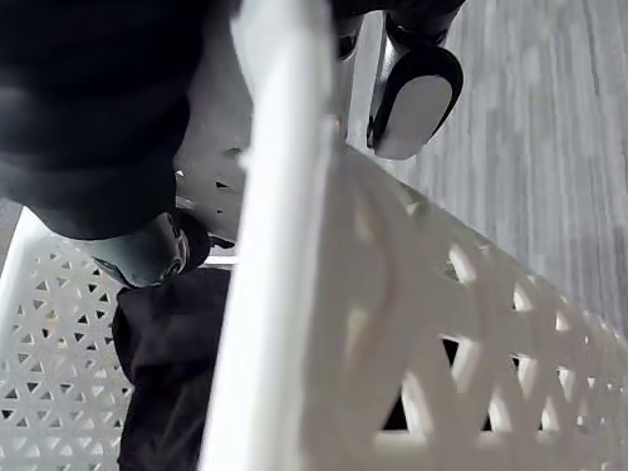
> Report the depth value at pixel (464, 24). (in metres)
Roughly 1.039 metres
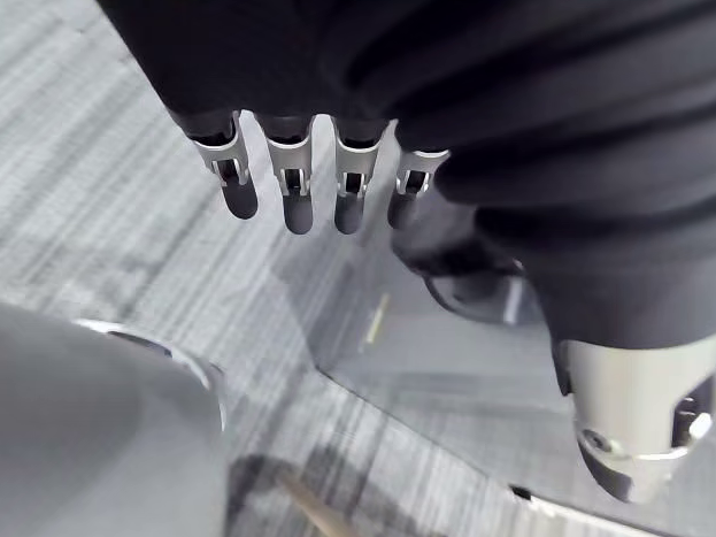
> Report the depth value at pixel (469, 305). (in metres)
Roughly 0.399 metres
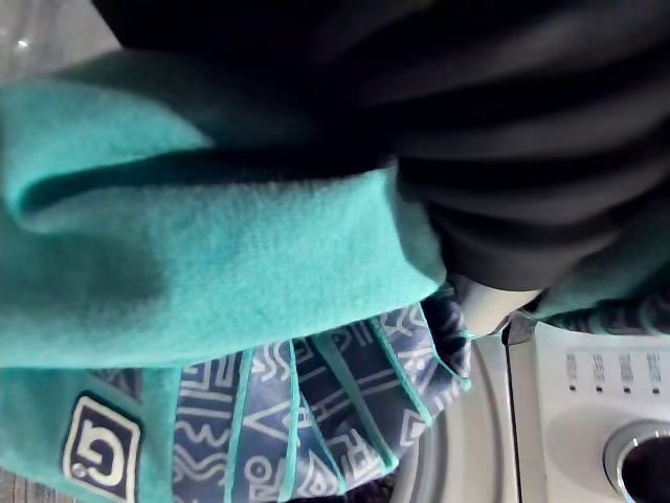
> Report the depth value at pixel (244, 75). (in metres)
Roughly 0.068 metres
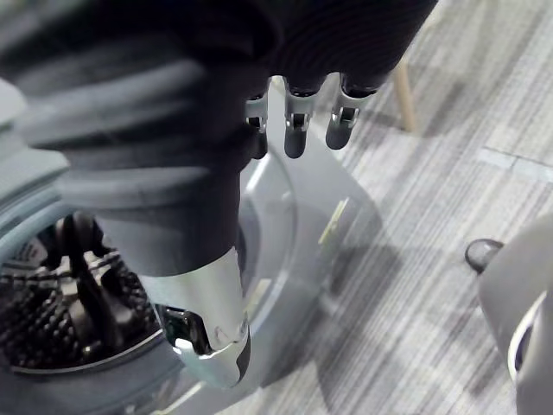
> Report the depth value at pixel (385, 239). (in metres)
Roughly 0.562 metres
